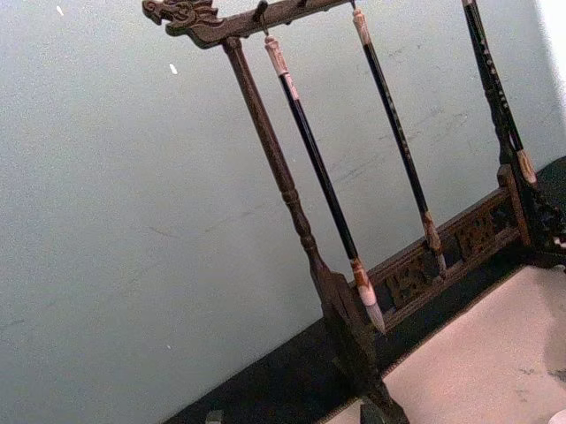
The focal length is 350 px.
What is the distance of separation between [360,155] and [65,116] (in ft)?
1.09

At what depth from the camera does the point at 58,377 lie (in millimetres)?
359

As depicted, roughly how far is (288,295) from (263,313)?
0.04 m

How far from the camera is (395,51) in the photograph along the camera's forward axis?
45.3 cm

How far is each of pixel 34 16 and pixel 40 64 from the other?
0.04 meters

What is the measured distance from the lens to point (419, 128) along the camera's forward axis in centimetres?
47.9

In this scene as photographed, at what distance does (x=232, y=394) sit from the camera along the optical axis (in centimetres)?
35.4

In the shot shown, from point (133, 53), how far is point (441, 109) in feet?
1.31

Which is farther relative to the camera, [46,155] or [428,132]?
[428,132]

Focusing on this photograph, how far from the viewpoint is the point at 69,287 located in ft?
1.16

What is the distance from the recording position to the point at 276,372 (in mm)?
352

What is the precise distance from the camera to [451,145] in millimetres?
501

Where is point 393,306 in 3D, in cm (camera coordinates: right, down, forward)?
(8.7, 8.0, 27.9)

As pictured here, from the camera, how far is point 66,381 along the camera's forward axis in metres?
0.36

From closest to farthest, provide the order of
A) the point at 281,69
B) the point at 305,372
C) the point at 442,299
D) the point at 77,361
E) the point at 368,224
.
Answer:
1. the point at 281,69
2. the point at 442,299
3. the point at 305,372
4. the point at 77,361
5. the point at 368,224

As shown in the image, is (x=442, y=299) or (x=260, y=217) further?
(x=260, y=217)

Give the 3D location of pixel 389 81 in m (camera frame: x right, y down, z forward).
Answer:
(0.137, -0.164, 0.454)

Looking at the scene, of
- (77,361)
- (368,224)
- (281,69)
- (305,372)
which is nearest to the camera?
(281,69)

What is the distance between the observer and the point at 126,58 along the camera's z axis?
0.35 metres

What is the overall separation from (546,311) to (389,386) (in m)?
0.13

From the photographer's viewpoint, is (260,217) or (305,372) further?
(260,217)

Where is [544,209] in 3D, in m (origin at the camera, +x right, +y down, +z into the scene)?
(0.243, 0.003, 0.323)

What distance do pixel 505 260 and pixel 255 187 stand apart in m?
0.27
